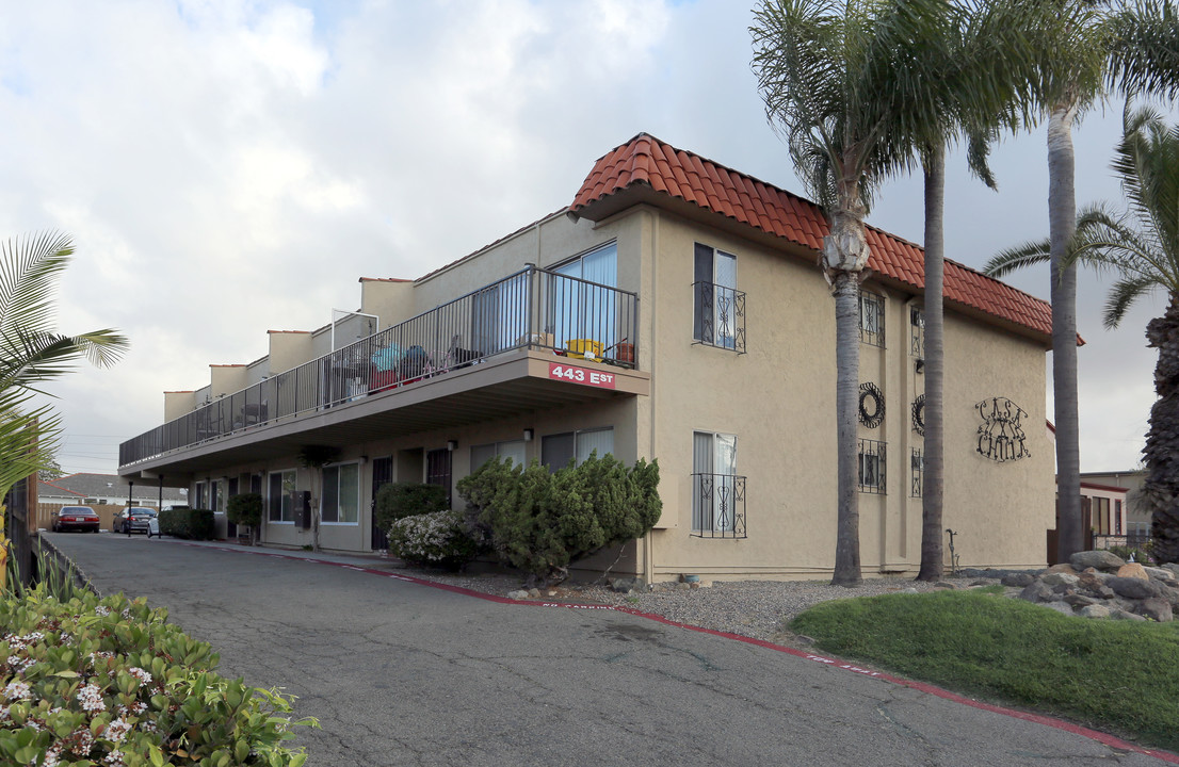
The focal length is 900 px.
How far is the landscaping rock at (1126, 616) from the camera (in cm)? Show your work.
Opposite edges: (1109, 614), (1146, 618)
Physical span ≈ 36.3 cm
Span in the image = √((1146 − 1109)² + (618 − 614)²) = 37 px
Distance from the camera = focal length × physical span / span in the image = 900 × 36.3 / 37 = 883.0 cm
